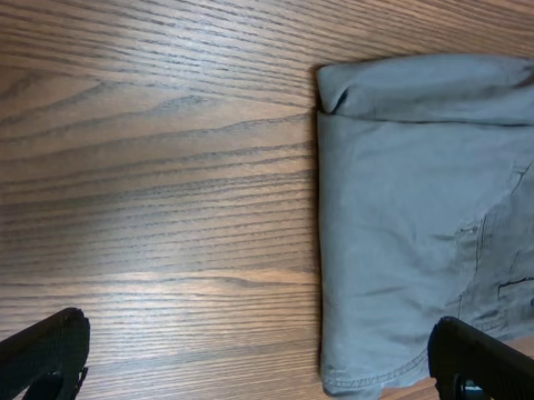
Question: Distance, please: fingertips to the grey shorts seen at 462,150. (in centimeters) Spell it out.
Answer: Twenty-seven centimetres.

